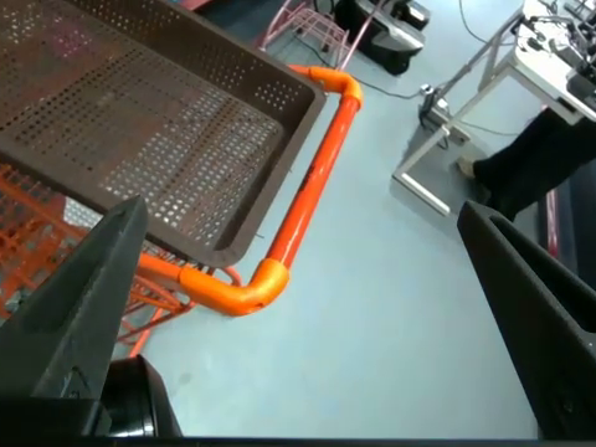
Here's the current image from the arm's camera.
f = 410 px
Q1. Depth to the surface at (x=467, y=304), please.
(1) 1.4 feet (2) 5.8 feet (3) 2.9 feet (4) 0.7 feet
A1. 2

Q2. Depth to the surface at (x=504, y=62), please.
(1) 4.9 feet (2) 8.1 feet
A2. 1

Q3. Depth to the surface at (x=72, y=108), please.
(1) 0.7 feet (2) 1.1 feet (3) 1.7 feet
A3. 3

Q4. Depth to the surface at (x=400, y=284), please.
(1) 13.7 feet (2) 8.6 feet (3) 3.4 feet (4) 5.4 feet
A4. 4

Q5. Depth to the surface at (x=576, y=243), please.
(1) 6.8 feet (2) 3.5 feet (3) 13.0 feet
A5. 1

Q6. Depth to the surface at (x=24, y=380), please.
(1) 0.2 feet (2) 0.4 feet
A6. 1

